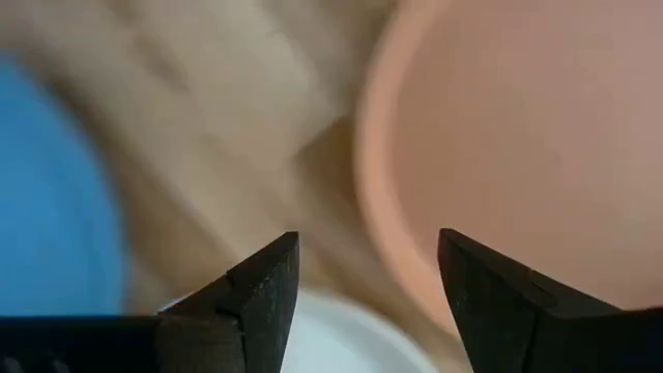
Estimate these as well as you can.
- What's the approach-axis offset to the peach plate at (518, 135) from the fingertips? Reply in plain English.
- 41 mm more.
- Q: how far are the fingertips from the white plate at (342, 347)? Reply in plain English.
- It measures 81 mm.
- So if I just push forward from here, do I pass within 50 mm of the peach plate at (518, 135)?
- No.
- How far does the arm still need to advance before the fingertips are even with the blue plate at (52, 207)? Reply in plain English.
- I'd say 52 mm.
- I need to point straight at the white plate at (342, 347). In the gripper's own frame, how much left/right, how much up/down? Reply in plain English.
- Go 8 mm left and 75 mm down.
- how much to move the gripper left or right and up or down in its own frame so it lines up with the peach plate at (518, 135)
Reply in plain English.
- It's 64 mm right and 27 mm up in the gripper's frame.
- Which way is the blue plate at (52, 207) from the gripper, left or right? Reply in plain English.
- Looks like left.
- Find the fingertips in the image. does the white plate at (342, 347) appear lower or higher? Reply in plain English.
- In the image, the white plate at (342, 347) appears lower than the fingertips.
